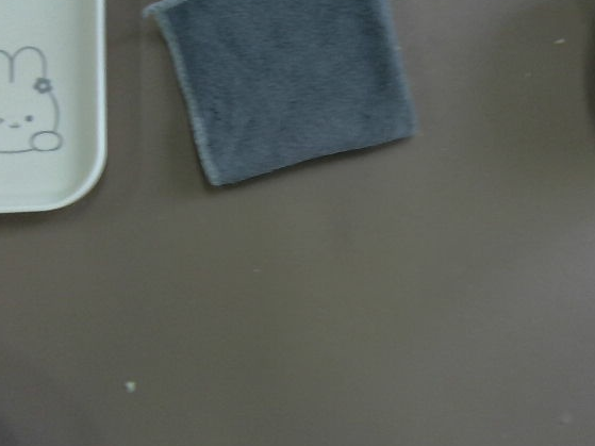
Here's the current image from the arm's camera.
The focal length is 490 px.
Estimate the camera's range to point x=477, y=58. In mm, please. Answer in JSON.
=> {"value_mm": 288}
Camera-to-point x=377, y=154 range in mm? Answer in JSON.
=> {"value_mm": 288}
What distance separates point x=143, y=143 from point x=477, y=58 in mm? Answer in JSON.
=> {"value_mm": 204}
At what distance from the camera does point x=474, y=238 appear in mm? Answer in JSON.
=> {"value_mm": 285}
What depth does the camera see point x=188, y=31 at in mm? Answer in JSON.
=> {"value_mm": 285}
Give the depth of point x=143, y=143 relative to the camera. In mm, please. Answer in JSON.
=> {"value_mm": 293}
